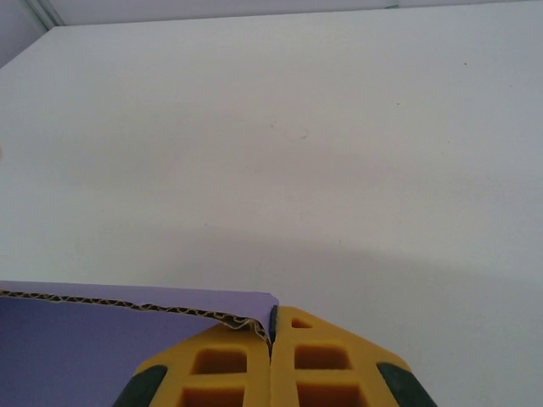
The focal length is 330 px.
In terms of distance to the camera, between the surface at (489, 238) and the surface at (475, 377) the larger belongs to the surface at (489, 238).
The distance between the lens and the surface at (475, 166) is 25 centimetres.
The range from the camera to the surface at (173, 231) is 26 centimetres.
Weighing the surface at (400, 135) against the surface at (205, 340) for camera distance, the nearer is the surface at (205, 340).
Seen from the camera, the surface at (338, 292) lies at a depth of 21 centimetres.
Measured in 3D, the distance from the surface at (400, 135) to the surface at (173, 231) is 21 centimetres.
